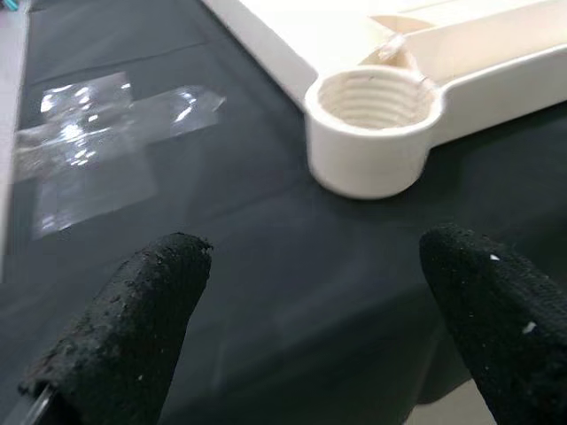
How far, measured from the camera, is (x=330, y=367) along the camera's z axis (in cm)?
14.4

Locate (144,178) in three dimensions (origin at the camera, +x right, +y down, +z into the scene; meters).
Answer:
(-0.080, -0.021, 0.202)

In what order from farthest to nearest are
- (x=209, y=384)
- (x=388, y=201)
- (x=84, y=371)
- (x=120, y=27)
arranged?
1. (x=120, y=27)
2. (x=388, y=201)
3. (x=209, y=384)
4. (x=84, y=371)

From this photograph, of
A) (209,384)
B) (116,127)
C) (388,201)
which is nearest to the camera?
(209,384)

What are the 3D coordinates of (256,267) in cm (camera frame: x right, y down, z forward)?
(-1.3, 2.2, 15.3)

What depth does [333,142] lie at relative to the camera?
0.154 m

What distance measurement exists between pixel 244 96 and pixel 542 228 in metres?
0.199

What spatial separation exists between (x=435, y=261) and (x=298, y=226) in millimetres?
83

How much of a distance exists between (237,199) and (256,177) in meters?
0.019

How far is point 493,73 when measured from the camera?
6.69 inches

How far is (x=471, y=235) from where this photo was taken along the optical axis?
0.085 meters

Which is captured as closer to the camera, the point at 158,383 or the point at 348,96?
the point at 158,383

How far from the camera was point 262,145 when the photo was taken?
0.706 feet

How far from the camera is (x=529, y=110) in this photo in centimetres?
19.8

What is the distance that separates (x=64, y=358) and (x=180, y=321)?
0.027 m

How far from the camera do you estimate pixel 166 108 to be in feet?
0.835

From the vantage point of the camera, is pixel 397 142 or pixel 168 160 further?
pixel 168 160

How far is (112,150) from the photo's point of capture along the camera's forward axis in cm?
22.3

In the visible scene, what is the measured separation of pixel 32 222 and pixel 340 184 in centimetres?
15.6

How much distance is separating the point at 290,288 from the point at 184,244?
0.217 feet

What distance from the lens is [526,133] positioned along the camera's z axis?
0.680ft

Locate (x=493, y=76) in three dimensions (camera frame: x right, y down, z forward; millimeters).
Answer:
(99, -67, 171)

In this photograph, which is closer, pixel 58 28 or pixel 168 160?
pixel 168 160
